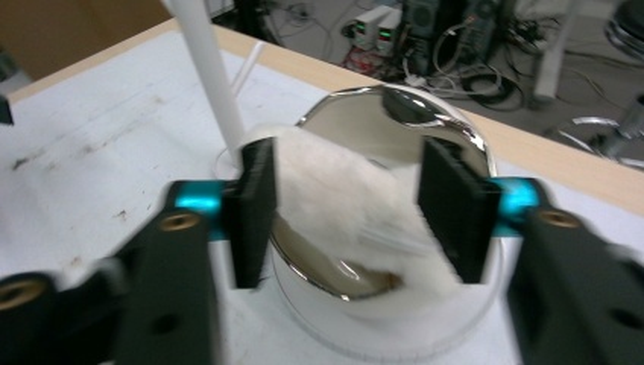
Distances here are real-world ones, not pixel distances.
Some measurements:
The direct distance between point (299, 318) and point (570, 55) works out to 183 centimeters.
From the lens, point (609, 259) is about 6 centimeters away.
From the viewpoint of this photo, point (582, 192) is 27 centimeters away.
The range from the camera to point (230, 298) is 23 centimeters.
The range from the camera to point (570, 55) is 148 centimeters.
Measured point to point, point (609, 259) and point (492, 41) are 168 centimeters apart.
